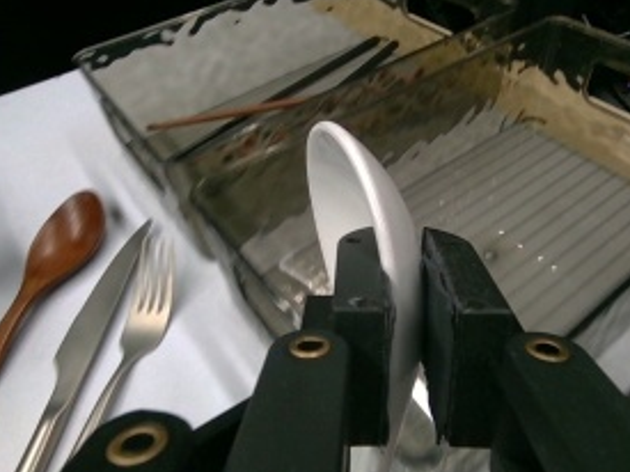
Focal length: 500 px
What's the range from the camera to the point at x=592, y=170? [meters]
0.310 meters
i need the depth for the point at x=420, y=37
[meters]
0.417 meters
Give me the direct distance from the point at x=420, y=37 to the point at x=92, y=72. [meters]
0.257 meters
